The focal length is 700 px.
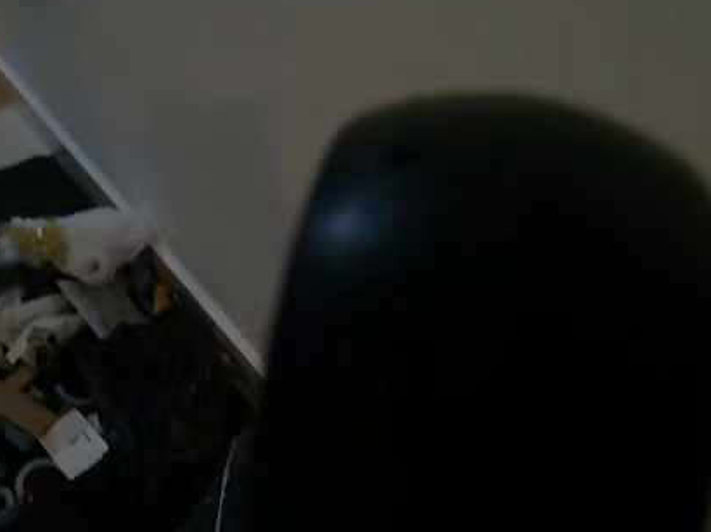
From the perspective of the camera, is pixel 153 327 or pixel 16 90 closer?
pixel 153 327

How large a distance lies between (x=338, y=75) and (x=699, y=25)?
0.756 feet

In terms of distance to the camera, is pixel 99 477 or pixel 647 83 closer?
pixel 647 83

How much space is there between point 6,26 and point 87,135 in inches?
11.34

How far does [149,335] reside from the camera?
855 millimetres

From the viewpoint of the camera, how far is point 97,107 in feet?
3.075

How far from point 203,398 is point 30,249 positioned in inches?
12.24

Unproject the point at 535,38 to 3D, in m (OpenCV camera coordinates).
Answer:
(0.081, -0.104, 0.334)

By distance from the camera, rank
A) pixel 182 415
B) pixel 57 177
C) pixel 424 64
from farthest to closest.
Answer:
pixel 57 177 → pixel 182 415 → pixel 424 64

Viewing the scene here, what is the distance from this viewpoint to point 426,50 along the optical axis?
39.0 centimetres

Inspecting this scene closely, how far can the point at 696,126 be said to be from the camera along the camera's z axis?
0.296 meters

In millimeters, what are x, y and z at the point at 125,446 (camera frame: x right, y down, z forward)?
(-275, 215, 806)

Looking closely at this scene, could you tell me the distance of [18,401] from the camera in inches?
33.32

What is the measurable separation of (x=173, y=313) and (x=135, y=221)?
0.166m

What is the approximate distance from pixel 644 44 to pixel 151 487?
68.9 cm

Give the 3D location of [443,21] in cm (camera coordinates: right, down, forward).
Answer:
(4.4, -12.6, 37.3)

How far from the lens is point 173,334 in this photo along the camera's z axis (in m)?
0.853

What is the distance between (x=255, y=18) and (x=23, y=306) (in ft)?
1.880

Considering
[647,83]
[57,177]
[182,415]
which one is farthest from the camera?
[57,177]

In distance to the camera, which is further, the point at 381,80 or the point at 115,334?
the point at 115,334

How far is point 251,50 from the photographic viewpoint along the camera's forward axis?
0.535 meters

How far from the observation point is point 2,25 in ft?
3.801

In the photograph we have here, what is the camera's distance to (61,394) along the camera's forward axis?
86.9cm
